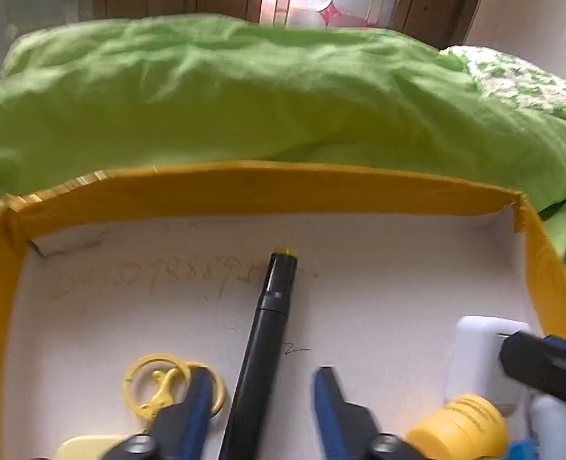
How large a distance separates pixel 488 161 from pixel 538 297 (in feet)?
0.359

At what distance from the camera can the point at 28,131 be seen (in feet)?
0.563

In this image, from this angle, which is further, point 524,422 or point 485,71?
point 485,71

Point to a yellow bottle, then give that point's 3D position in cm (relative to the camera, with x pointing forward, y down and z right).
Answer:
(463, 429), at (10.9, 7.5, 7.3)

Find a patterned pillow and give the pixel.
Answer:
(560,89)

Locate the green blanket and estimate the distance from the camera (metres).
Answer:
[223, 101], 0.207 metres

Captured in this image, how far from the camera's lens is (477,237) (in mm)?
216

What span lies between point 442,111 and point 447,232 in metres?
0.090

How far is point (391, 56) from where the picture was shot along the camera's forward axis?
334 millimetres

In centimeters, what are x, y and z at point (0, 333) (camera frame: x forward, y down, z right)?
(11.1, 3.9, -12.1)

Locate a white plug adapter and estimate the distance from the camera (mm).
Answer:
(480,363), 134 mm

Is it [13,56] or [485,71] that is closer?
[13,56]

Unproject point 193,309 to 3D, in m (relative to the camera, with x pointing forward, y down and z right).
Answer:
(0.154, 0.036, -0.041)

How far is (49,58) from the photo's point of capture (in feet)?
0.908

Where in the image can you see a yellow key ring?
[160, 378]

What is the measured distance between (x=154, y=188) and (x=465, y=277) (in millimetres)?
182

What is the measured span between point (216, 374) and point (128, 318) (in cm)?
4.8

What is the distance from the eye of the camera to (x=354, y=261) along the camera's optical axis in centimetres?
18.5

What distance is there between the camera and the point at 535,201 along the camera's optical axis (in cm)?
24.5

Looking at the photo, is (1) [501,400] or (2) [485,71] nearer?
(1) [501,400]

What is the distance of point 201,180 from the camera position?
6.20 inches

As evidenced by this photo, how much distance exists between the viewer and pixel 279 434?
127 millimetres
